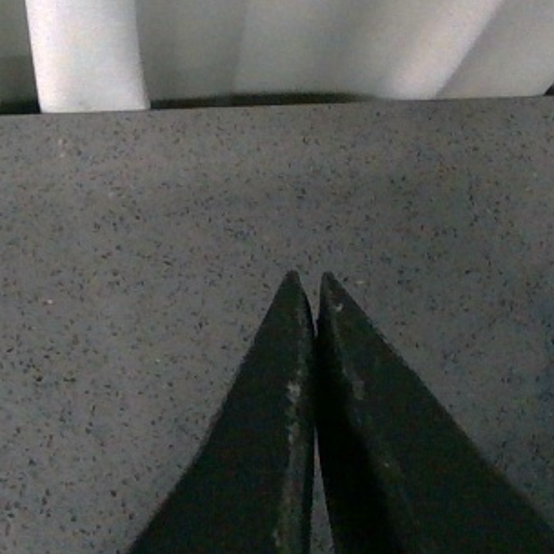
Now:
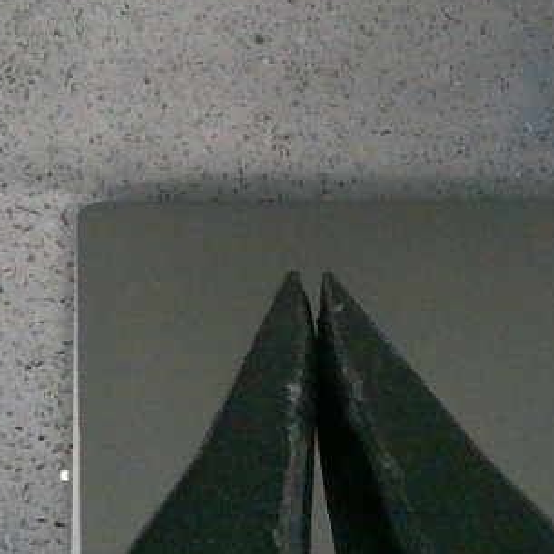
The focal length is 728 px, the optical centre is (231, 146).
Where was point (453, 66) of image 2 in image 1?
hidden
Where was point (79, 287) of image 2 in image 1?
out of view
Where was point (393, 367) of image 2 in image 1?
on the gripper
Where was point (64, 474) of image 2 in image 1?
out of view
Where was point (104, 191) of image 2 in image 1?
out of view
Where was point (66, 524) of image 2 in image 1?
out of view
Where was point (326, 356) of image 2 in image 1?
on the gripper
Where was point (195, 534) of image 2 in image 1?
on the gripper
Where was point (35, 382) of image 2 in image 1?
out of view
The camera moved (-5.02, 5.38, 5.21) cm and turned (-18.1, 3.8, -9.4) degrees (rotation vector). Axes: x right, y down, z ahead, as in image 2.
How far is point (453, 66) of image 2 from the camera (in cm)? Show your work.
Same point in image 1: hidden, so can't triangulate
Depth by eye ~ 27.9 cm
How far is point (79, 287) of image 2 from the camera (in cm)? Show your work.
Same point in image 1: out of view, so can't triangulate
Depth by eye ~ 22.2 cm
